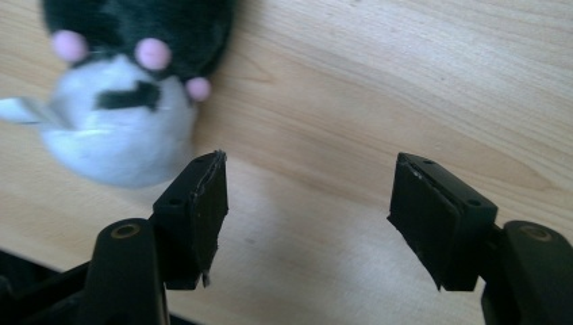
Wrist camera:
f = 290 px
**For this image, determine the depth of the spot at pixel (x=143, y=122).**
Approximately 10.2 centimetres.

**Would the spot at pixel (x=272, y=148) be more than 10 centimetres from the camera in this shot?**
Yes.

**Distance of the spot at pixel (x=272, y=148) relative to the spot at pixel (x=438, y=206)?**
~8.6 centimetres

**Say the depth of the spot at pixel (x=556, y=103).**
Depth: 13.5 centimetres.

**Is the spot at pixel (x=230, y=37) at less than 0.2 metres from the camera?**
Yes.

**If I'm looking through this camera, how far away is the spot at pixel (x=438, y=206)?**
Maybe 7.6 centimetres.

